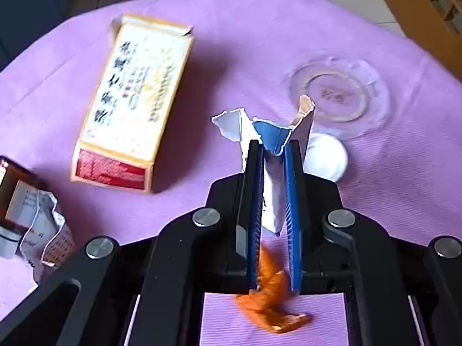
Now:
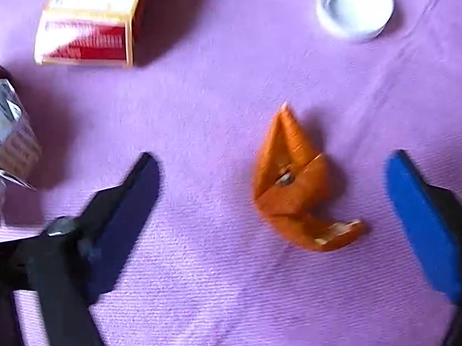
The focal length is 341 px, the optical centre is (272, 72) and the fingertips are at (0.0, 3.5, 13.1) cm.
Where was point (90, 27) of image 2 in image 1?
[118, 164]
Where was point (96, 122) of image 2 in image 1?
[120, 230]
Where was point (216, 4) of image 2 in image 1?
[214, 149]
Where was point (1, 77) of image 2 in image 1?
[44, 188]
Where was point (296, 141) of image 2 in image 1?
[264, 262]
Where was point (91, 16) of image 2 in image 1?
[119, 157]
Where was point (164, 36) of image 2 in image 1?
[173, 171]
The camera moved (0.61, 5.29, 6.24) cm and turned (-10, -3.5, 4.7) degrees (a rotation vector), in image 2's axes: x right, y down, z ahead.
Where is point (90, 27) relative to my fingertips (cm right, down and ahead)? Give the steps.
In image 1: (118, 164)
Lens distortion: too large to triangulate
Estimated depth: about 14.6 cm
Right of the camera: about -8.8 cm
Down from the camera: about -2.1 cm
From the fingertips = (right, down, depth) - fingertips = (-8.8, -2.1, 14.6) - (0.0, 3.5, 13.1) = (-8.8, -5.6, 1.5) cm
Between the fingers? no
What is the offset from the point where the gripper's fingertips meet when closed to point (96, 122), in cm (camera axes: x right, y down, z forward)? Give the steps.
In image 1: (120, 230)
Lens distortion: too large to triangulate
Estimated depth: about 15.1 cm
Right of the camera: about -8.7 cm
Down from the camera: about 2.5 cm
From the fingertips = (right, down, depth) - fingertips = (-8.7, 2.5, 15.1) - (0.0, 3.5, 13.1) = (-8.7, -1.0, 2.0) cm
Between the fingers? no
